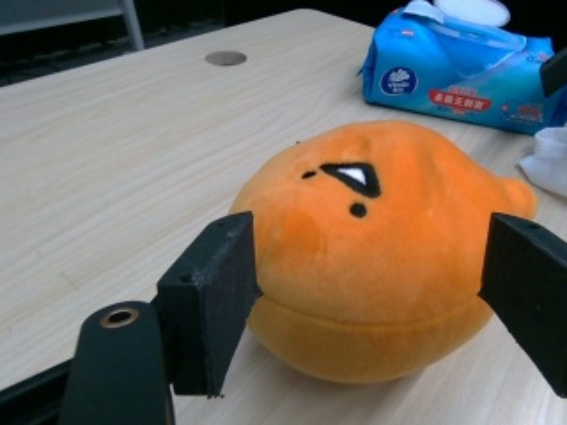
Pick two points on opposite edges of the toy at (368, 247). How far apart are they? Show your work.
Physical size: about 11.2 cm
Edge pixels: (306, 372), (428, 128)
Size in pixels = sqrt((428 - 306)^2 + (372 - 128)^2) = 273 px
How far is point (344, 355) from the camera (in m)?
0.136
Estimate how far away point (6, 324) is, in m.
0.197
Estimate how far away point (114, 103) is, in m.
0.367
